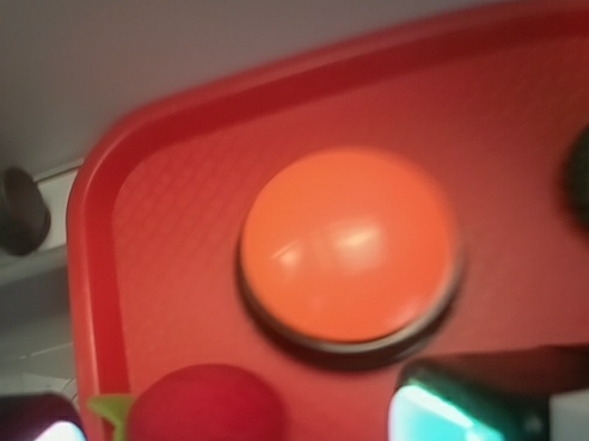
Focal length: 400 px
[INFO] the orange button located at (350, 233) width (real): 7.2 cm
